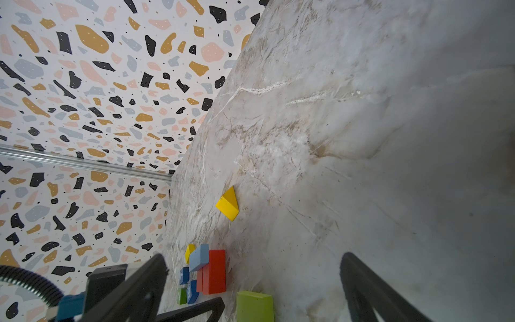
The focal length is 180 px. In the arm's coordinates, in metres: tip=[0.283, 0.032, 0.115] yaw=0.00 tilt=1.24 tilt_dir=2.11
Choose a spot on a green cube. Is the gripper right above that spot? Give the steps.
Green cube: pixel (254, 304)
Going straight down, the gripper lands at: (356, 261)
Offset right in the image ≈ -0.124 m
Offset up in the image ≈ -0.042 m
Image right, in the arm's axes = (cos(yaw), sin(yaw)) = (cos(0.00), sin(0.00)) = (1.000, 0.000)
Image up, in the arm's axes = (-sin(yaw), cos(yaw)) = (0.000, 1.000)
Move = offset right · image right + offset up · image up = -0.124 · (1.000, 0.000) + (-0.042) · (0.000, 1.000) = (-0.124, -0.042) m
New position = tip + move = (0.283, 0.032) + (-0.124, -0.042) = (0.159, -0.010) m
Length of the move = √((-0.124)² + (-0.042)²) = 0.131 m
Lined up (within 0.02 m)? 0.131 ≥ 0.02, so no
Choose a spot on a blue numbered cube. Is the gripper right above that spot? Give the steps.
Blue numbered cube: pixel (183, 282)
Going straight down, the gripper lands at: (356, 261)
Offset right in the image ≈ -0.437 m
Offset up in the image ≈ -0.043 m
Image right, in the arm's axes = (cos(yaw), sin(yaw)) = (cos(0.00), sin(0.00)) = (1.000, 0.000)
Image up, in the arm's axes = (-sin(yaw), cos(yaw)) = (0.000, 1.000)
Move = offset right · image right + offset up · image up = -0.437 · (1.000, 0.000) + (-0.043) · (0.000, 1.000) = (-0.437, -0.043) m
New position = tip + move = (0.283, 0.032) + (-0.437, -0.043) = (-0.154, -0.011) m
Length of the move = √((-0.437)² + (-0.043)²) = 0.439 m
Lined up (within 0.02 m)? 0.439 ≥ 0.02, so no
